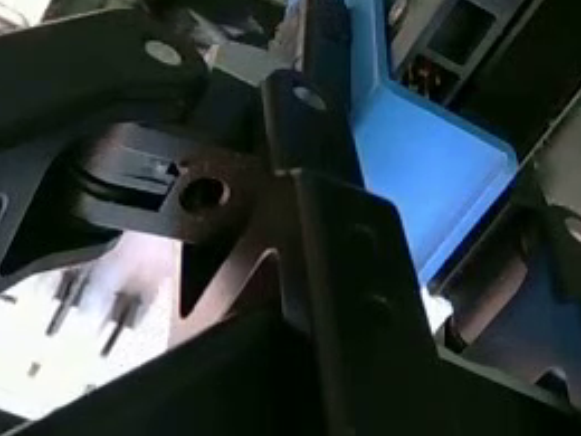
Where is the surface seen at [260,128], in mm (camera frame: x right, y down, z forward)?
(-4, -11, 109)

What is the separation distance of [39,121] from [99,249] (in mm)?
23

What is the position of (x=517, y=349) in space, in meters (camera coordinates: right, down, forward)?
(0.029, 0.017, 0.115)

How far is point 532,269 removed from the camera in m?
0.120

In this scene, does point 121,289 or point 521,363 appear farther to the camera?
point 121,289

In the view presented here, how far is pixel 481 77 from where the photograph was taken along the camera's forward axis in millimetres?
130

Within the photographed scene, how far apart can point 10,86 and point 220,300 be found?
32mm

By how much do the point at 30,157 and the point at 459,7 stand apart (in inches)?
2.59

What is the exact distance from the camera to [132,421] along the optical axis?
0.070 meters

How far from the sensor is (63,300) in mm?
552

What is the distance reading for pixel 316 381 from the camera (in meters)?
0.074

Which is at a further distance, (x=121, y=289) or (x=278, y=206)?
(x=121, y=289)

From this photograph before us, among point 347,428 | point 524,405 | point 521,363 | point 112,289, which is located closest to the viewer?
point 347,428

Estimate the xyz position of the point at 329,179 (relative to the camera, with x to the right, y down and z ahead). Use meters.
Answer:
(0.004, -0.004, 0.096)

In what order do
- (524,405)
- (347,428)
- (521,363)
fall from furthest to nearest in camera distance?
(521,363), (524,405), (347,428)

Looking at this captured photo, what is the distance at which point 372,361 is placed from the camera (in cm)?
7.7

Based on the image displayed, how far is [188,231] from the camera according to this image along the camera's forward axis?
0.110 metres

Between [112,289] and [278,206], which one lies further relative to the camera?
[112,289]

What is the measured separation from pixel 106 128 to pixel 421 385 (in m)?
0.046

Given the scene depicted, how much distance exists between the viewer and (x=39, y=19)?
0.984 ft

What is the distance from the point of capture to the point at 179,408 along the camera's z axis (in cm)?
7.3

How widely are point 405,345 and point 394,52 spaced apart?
66 millimetres

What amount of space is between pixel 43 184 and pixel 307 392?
4.4 cm
